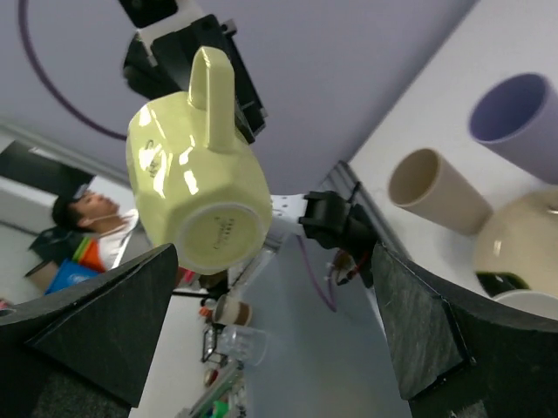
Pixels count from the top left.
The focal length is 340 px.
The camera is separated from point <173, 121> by 8.2 inches.
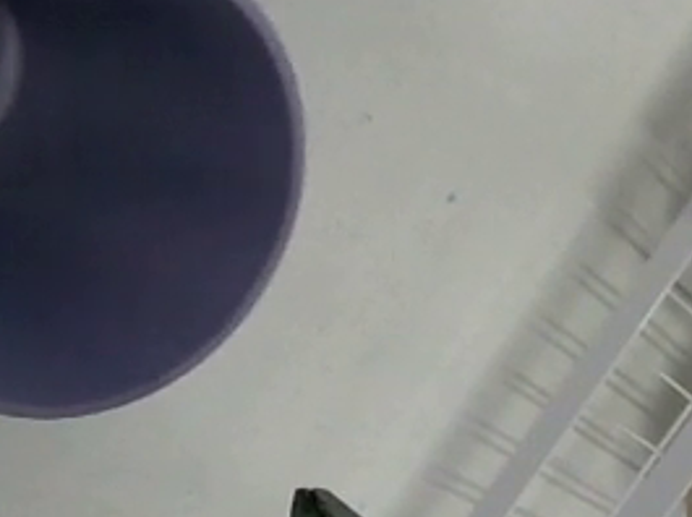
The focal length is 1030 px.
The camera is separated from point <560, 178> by 17.1 inches.
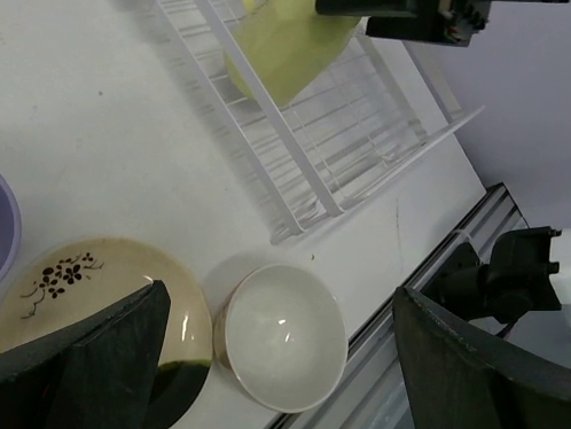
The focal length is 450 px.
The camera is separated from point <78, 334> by 3.9 inches.
